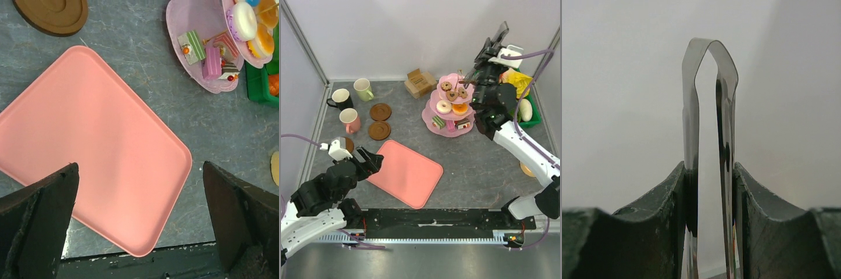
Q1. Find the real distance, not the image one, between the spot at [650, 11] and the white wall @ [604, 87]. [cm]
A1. 18.0 cm.

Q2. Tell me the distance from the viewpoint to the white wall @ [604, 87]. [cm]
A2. 48.7 cm.

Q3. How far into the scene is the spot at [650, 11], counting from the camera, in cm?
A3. 46.0 cm.

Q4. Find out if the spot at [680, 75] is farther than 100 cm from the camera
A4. No.

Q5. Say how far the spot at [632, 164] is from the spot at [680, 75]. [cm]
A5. 23.4 cm.

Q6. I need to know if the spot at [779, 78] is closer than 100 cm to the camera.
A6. Yes.

